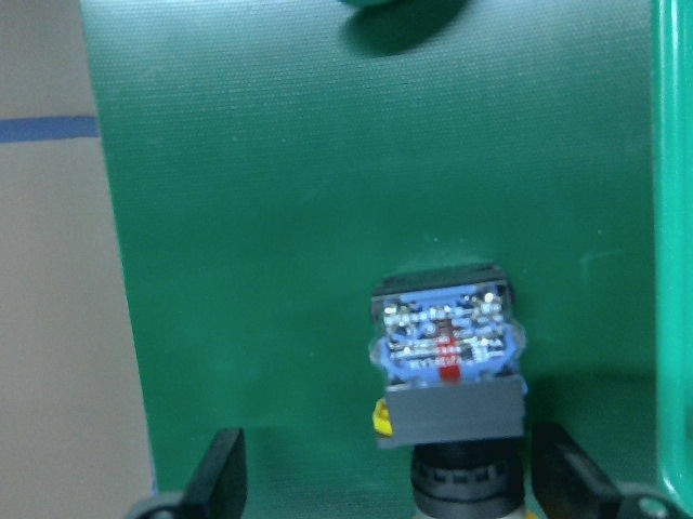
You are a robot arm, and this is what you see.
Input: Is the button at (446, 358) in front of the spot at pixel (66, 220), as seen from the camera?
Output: yep
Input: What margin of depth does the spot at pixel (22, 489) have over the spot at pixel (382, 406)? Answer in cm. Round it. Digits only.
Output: 10
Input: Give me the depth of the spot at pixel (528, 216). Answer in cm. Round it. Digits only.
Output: 14
